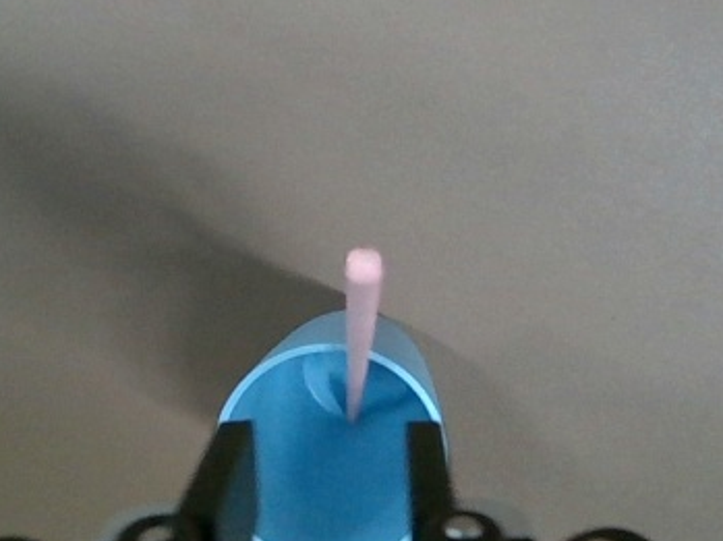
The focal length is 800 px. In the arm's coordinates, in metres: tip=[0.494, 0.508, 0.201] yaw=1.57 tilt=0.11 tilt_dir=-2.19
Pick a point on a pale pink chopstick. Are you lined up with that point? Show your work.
Pale pink chopstick: pixel (359, 367)
Spot straight below the gripper: (395, 277)
Gap right in the picture ≈ -0.010 m
Gap up in the picture ≈ -0.024 m
Picture right, in the arm's axes = (cos(yaw), sin(yaw)) = (cos(1.57), sin(1.57)) = (0.001, 1.000)
Picture up, in the arm's axes = (-sin(yaw), cos(yaw)) = (-1.000, 0.001)
Move = gap right * picture right + gap up * picture up = -0.010 * (0.001, 1.000) + (-0.024) * (-1.000, 0.001) = (0.024, -0.010) m
Target = tip + move = (0.494, 0.508) + (0.024, -0.010) = (0.518, 0.498) m
Length of the move = sqrt(0.024^2 + (-0.010)^2) = 0.026 m
Lined up (within 0.02 m)? 0.026 >= 0.02, so no
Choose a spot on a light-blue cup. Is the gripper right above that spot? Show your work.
Light-blue cup: pixel (334, 502)
Spot straight below the gripper: (395, 277)
Gap right in the picture ≈ -0.020 m
Gap up in the picture ≈ -0.076 m
Picture right, in the arm's axes = (cos(yaw), sin(yaw)) = (cos(1.57), sin(1.57)) = (0.001, 1.000)
Picture up, in the arm's axes = (-sin(yaw), cos(yaw)) = (-1.000, 0.001)
Move = gap right * picture right + gap up * picture up = -0.020 * (0.001, 1.000) + (-0.076) * (-1.000, 0.001) = (0.076, -0.020) m
Target = tip + move = (0.494, 0.508) + (0.076, -0.020) = (0.570, 0.488) m
Length of the move = sqrt(0.076^2 + (-0.020)^2) = 0.079 m
Lined up (within 0.02 m)? 0.079 >= 0.02, so no
